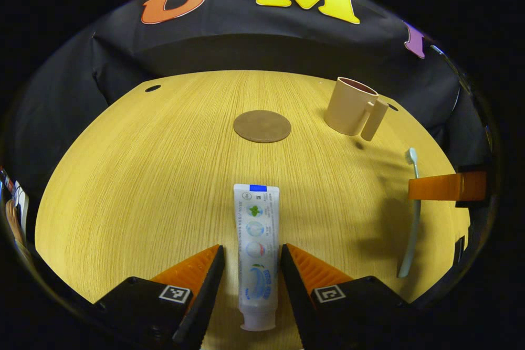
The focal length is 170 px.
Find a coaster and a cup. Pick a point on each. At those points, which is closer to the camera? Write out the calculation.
Coaster: at (262, 127), depth ≈ 24.3 cm
Cup: at (350, 106), depth ≈ 20.0 cm
Depths: 20.0 < 24.3
Answer: cup
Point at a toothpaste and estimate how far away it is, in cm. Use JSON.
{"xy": [257, 252], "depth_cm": 12.7}
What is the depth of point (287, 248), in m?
0.132
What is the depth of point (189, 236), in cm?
14.9
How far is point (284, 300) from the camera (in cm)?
11.5
